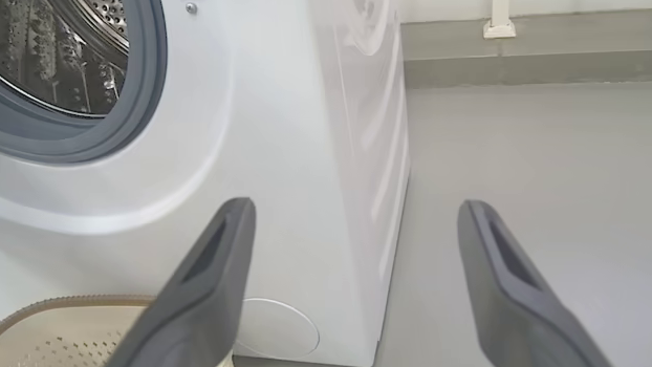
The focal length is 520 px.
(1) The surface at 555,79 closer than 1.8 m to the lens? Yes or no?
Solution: yes
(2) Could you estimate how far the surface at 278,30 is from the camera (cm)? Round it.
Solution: roughly 35 cm
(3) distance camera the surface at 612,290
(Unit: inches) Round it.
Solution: roughly 25 in
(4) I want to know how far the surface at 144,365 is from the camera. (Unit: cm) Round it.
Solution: roughly 7 cm
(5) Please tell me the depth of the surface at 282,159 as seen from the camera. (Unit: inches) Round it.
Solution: roughly 17 in
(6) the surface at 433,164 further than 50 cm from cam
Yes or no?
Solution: yes
